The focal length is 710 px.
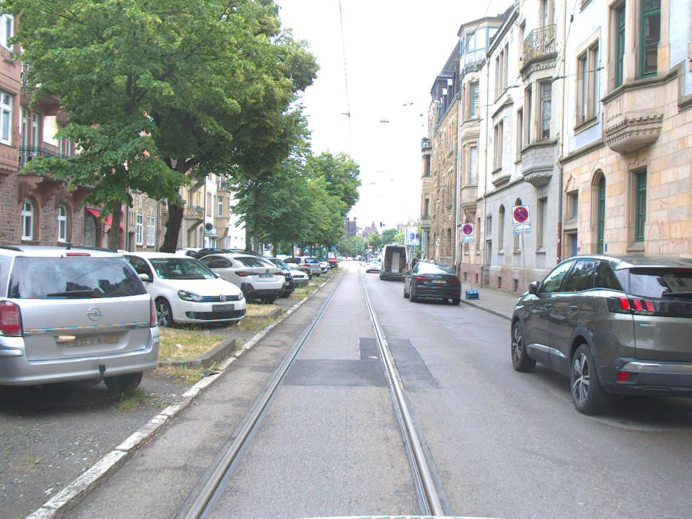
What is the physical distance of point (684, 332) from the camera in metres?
6.26

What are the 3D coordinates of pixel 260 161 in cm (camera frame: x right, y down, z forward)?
(-257, -281, 2129)

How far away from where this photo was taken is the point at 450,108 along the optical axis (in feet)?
166

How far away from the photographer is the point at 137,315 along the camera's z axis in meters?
6.88

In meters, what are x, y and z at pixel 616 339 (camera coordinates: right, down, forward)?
(2.59, 0.74, 6.68)

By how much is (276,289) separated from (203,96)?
893 cm

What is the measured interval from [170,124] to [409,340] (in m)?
9.50

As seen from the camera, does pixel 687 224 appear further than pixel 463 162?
No

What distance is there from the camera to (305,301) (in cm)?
2366

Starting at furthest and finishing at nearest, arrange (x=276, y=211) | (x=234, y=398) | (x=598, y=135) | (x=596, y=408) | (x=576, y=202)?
1. (x=276, y=211)
2. (x=576, y=202)
3. (x=598, y=135)
4. (x=234, y=398)
5. (x=596, y=408)

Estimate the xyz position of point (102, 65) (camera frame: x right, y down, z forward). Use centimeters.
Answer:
(-372, -282, 1090)

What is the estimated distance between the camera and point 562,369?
8.15 m

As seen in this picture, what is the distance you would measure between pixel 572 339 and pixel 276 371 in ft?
12.6

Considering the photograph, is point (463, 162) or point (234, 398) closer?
point (234, 398)

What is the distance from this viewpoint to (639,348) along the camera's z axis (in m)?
6.57

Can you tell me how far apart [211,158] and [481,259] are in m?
20.8

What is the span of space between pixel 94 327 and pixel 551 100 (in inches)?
845

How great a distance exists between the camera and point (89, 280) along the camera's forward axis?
6.57 meters

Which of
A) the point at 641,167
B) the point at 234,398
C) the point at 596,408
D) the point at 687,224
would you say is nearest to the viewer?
the point at 596,408

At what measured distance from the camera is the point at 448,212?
1978 inches

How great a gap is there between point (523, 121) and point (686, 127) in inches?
477

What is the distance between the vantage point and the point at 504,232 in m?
33.5

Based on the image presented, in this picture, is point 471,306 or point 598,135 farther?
point 471,306
